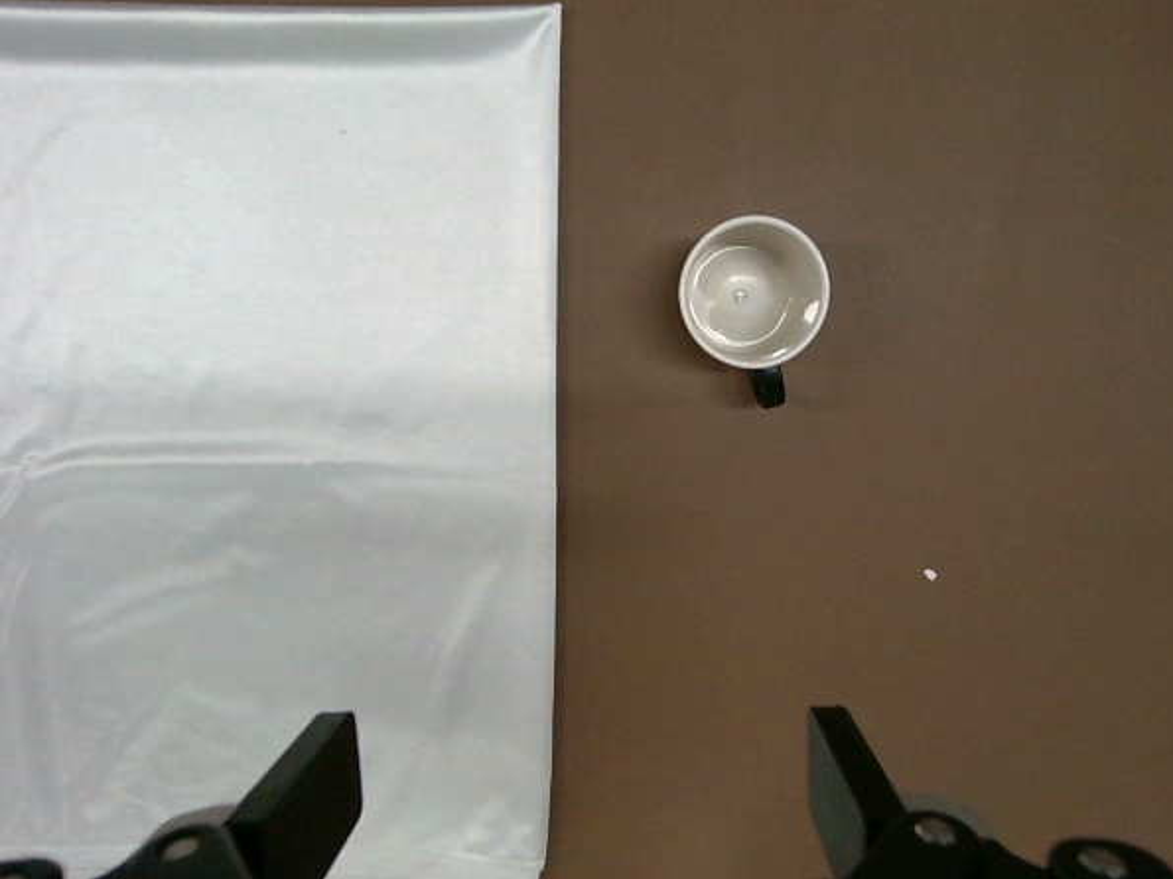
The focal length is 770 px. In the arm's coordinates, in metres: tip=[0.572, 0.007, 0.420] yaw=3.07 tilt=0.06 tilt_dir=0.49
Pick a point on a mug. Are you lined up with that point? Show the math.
Mug: at (754, 292)
Spot straight below the gripper: (643, 439)
Offset right in the picture: about 0.083 m
Offset up in the picture: about 0.108 m
Picture right, in the arm's axes = (cos(yaw), sin(yaw)) = (cos(3.07), sin(3.07)) = (-0.997, 0.072)
Picture up, in the arm's axes = (-sin(yaw), cos(yaw)) = (-0.072, -0.997)
Move = offset right * picture right + offset up * picture up = 0.083 * (-0.997, 0.072) + 0.108 * (-0.072, -0.997) = (-0.091, -0.102) m
Goal = tip + move = (0.572, 0.007) + (-0.091, -0.102) = (0.481, -0.095) m
Length of the move = sqrt((-0.091)^2 + (-0.102)^2) = 0.137 m
Lined up (within 0.02 m)? 0.137 >= 0.02, so no
